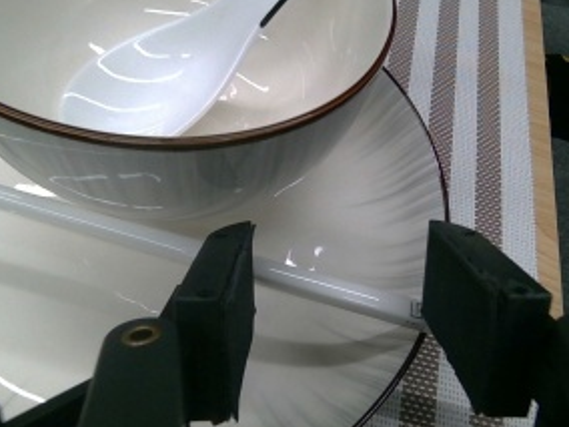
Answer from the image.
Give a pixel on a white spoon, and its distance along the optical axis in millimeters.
(x=171, y=75), 138 millimeters
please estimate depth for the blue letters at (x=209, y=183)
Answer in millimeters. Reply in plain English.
I don't see any blue letters in this image.
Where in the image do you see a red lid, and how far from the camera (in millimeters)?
I don't see any red lid in this image.
